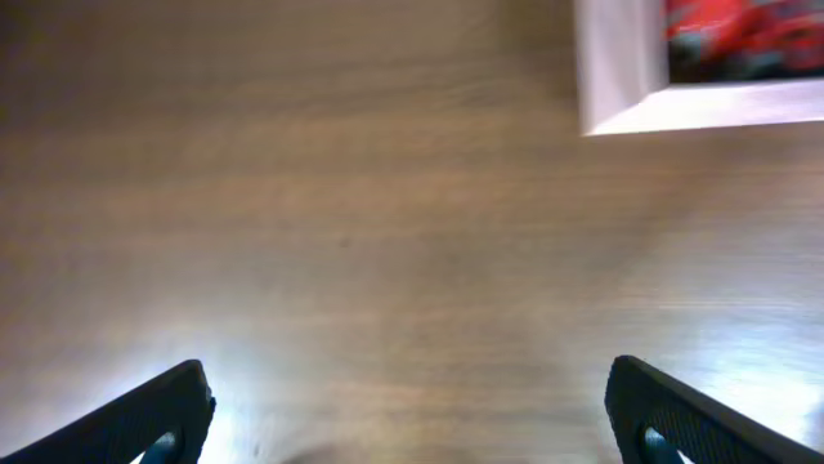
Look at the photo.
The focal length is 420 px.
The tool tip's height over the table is 246 mm.
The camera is 341 mm above the table.
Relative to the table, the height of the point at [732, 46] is 47 mm.
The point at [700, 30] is 51 mm above the table.
